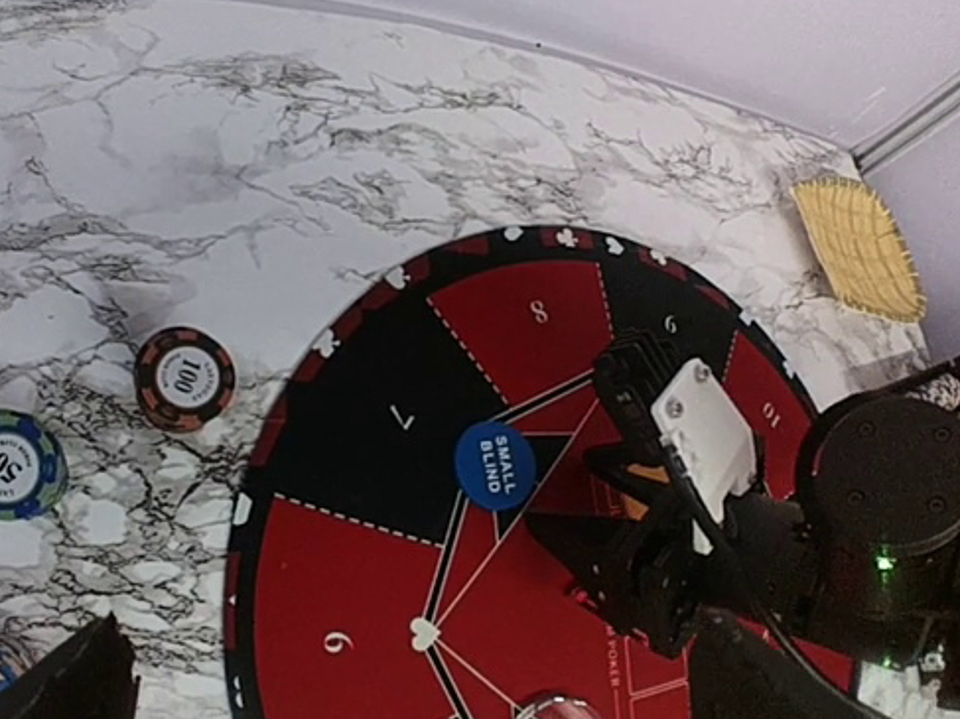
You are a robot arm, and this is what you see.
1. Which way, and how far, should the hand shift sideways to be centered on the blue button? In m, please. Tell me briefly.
Best guess: 0.047 meters right.
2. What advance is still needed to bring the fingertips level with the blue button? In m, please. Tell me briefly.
It's 0.224 meters.
